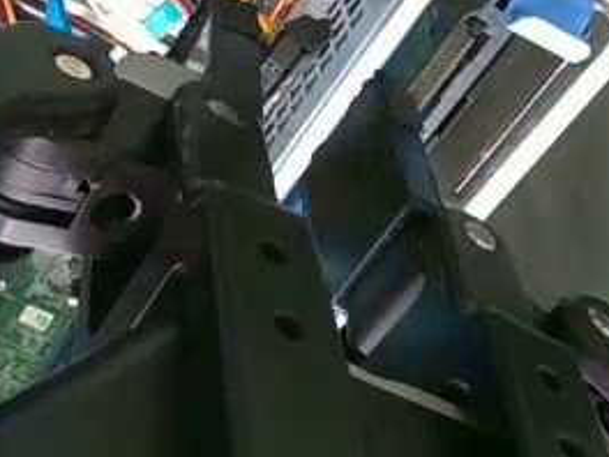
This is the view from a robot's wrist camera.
camera range to the point at (471, 70) = 19 centimetres
camera distance the point at (457, 68) minus the point at (474, 308) = 8 centimetres
closer to viewer the point at (231, 146) vs the point at (268, 345) = the point at (268, 345)
the point at (474, 308) to the point at (268, 345) straight line = 3 centimetres
the point at (321, 291) depth value = 9 centimetres
the point at (351, 33) distance from viewpoint = 20 centimetres
the point at (321, 291) → the point at (231, 146) length = 3 centimetres
measured distance the point at (457, 68) to the point at (351, 33) = 3 centimetres
